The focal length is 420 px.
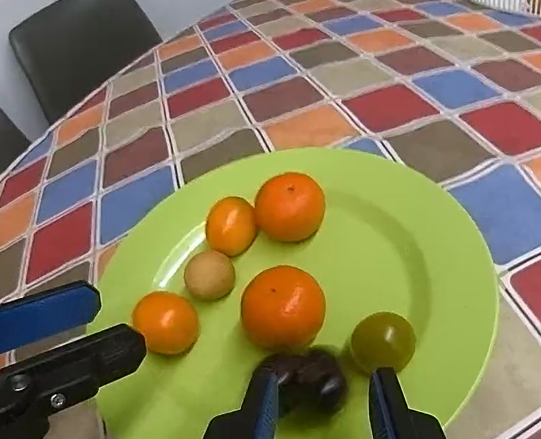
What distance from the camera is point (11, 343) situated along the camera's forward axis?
136 mm

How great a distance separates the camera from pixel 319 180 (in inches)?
10.51

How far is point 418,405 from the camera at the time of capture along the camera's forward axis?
0.148m

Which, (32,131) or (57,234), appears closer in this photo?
(57,234)

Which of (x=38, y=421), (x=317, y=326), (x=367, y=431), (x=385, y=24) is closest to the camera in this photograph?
(x=38, y=421)

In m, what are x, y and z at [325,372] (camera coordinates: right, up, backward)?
(0.020, -0.059, -0.152)

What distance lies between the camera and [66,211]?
1.144ft

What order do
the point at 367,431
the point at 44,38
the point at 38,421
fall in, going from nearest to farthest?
1. the point at 38,421
2. the point at 367,431
3. the point at 44,38

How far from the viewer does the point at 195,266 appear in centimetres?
22.1

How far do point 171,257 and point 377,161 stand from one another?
142 mm

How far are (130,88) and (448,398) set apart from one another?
53.3 centimetres

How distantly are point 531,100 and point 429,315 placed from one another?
265 mm

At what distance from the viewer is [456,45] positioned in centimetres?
42.6

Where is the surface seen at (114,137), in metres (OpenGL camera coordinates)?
(-0.170, 0.091, -0.426)

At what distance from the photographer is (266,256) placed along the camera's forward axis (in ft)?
0.799

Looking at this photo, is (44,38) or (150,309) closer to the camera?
(150,309)

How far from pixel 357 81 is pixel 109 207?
0.259 meters

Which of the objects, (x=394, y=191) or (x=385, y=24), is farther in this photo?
(x=385, y=24)

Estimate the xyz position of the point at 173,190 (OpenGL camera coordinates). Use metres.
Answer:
(-0.077, 0.024, -0.324)

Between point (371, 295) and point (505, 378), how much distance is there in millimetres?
81

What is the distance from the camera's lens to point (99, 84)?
96.2 centimetres

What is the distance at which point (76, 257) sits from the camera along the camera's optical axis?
0.296 metres

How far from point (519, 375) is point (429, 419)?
0.359ft
